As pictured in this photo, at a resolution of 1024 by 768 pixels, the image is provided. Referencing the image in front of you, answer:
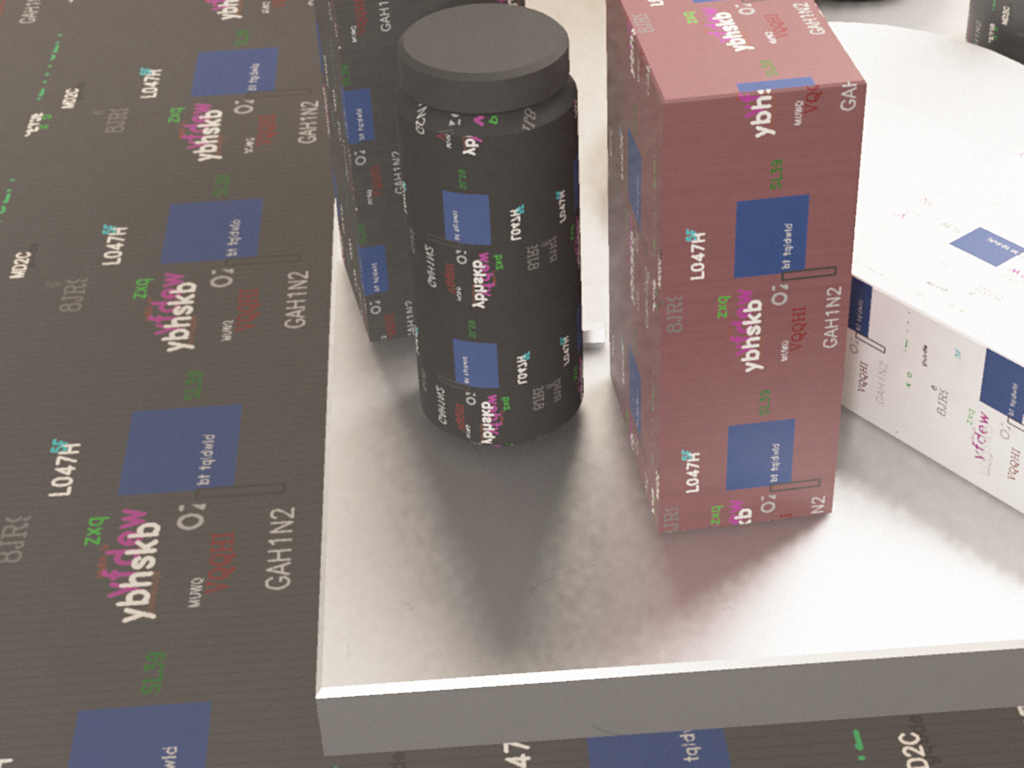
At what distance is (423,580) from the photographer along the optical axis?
0.60 m

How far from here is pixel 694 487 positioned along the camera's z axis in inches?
23.74

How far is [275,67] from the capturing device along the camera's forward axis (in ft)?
7.55

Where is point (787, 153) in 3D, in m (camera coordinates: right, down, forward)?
(0.080, -0.067, 0.534)

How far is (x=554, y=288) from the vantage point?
0.62 m

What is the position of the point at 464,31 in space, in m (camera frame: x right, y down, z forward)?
(-0.015, -0.114, 0.592)

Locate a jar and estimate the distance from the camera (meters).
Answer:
(492, 220), 0.594 meters

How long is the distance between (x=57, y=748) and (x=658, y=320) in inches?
37.19

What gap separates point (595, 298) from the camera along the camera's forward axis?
732 millimetres

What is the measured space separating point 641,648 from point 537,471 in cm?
9.5

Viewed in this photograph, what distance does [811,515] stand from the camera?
0.62 metres

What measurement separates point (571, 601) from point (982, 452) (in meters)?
0.15

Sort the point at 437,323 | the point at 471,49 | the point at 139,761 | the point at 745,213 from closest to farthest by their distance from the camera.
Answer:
the point at 745,213 < the point at 471,49 < the point at 437,323 < the point at 139,761

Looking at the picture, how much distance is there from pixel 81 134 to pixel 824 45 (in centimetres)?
175.2

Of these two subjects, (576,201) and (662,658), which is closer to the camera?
(662,658)

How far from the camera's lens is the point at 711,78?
1.734ft

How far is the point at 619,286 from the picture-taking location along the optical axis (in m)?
0.64
